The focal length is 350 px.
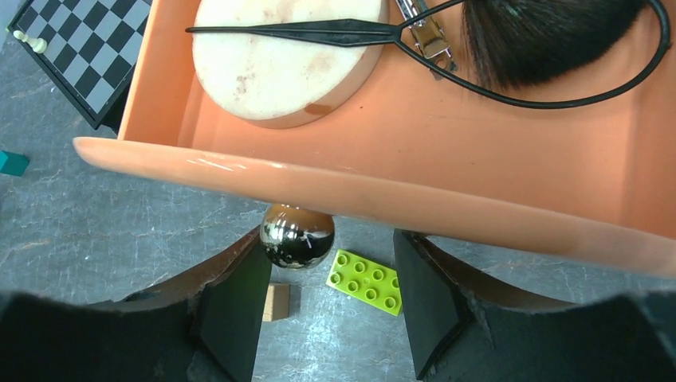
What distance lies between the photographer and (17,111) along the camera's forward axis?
21.19 inches

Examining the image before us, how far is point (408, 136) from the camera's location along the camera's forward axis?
129mm

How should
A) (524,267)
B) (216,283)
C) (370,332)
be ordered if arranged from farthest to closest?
(370,332) > (524,267) > (216,283)

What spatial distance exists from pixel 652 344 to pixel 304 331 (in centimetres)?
29.6

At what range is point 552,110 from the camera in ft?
0.385

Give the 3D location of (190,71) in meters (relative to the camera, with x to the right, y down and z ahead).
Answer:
(-0.068, -0.057, 0.161)

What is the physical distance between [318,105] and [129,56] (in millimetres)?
392

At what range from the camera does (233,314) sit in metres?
0.094

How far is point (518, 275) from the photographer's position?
0.837ft

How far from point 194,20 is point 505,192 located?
153 millimetres

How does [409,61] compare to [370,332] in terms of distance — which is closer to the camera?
[409,61]

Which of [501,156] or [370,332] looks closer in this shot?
[501,156]

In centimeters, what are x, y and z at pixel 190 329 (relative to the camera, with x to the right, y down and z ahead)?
(-2.8, 2.7, 6.7)

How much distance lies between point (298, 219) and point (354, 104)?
2.10 inches

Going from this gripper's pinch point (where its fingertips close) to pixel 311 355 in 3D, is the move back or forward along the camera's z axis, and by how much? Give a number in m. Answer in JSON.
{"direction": "forward", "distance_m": 0.146}

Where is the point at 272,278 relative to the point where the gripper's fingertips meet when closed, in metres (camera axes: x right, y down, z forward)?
(-0.059, 0.065, 0.174)

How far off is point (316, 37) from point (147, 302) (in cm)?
10.9

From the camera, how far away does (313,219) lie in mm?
113

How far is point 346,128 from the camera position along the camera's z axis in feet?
0.447

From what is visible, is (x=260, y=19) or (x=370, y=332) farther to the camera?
(x=370, y=332)

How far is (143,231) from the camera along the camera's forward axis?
392mm

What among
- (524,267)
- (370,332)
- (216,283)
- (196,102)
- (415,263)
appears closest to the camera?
(216,283)

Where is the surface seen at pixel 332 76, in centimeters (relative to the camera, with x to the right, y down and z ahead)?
(-0.1, -4.3, 12.9)

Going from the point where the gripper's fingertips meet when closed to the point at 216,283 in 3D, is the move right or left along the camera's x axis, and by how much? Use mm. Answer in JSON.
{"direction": "left", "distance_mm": 27}

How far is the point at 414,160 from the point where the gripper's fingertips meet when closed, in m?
0.047

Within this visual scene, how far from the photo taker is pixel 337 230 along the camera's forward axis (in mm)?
312

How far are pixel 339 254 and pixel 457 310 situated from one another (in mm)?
215
